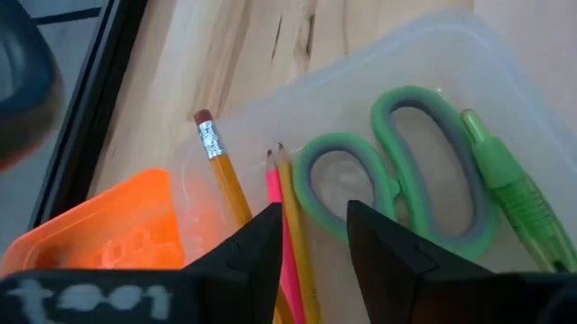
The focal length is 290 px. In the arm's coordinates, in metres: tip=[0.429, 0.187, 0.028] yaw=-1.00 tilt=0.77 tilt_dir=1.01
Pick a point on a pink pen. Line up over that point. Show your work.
Pink pen: at (289, 279)
Where the gripper would land: (327, 220)
Offset right in the picture ≈ -0.017 m
Offset up in the picture ≈ -0.022 m
Picture right, in the arm's axes = (cos(yaw), sin(yaw)) = (cos(-1.00), sin(-1.00)) = (0.540, -0.841)
Picture up, in the arm's axes = (-sin(yaw), cos(yaw)) = (0.841, 0.540)
Move = offset right * picture right + offset up * picture up = -0.017 * (0.540, -0.841) + (-0.022) * (0.841, 0.540) = (-0.028, 0.002) m
New position = tip + move = (0.429, 0.187) + (-0.028, 0.002) = (0.401, 0.189) m
Distance to move = sqrt((-0.028)^2 + 0.002^2) = 0.028 m
Already lined up (within 0.02 m)? 0.028 >= 0.02, so no
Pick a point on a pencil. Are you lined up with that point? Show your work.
Pencil: at (291, 210)
Where the gripper would land: (327, 220)
Offset right in the picture ≈ -0.016 m
Offset up in the picture ≈ 0.006 m
Picture right, in the arm's axes = (cos(yaw), sin(yaw)) = (cos(-1.00), sin(-1.00)) = (0.540, -0.841)
Picture up, in the arm's axes = (-sin(yaw), cos(yaw)) = (0.841, 0.540)
Move = offset right * picture right + offset up * picture up = -0.016 * (0.540, -0.841) + 0.006 * (0.841, 0.540) = (-0.004, 0.017) m
New position = tip + move = (0.429, 0.187) + (-0.004, 0.017) = (0.425, 0.204) m
Distance to move = sqrt((-0.004)^2 + 0.017^2) = 0.017 m
Lined up (within 0.02 m)? 0.017 < 0.02, so yes
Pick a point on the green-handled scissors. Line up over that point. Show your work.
Green-handled scissors: at (470, 244)
Where the gripper would land: (327, 220)
Offset right in the picture ≈ 0.051 m
Offset up in the picture ≈ -0.010 m
Picture right, in the arm's axes = (cos(yaw), sin(yaw)) = (cos(-1.00), sin(-1.00)) = (0.540, -0.841)
Picture up, in the arm's axes = (-sin(yaw), cos(yaw)) = (0.841, 0.540)
Move = offset right * picture right + offset up * picture up = 0.051 * (0.540, -0.841) + (-0.010) * (0.841, 0.540) = (0.019, -0.048) m
New position = tip + move = (0.429, 0.187) + (0.019, -0.048) = (0.448, 0.139) m
Distance to move = sqrt(0.019^2 + (-0.048)^2) = 0.052 m
Already lined up (within 0.02 m)? 0.052 >= 0.02, so no
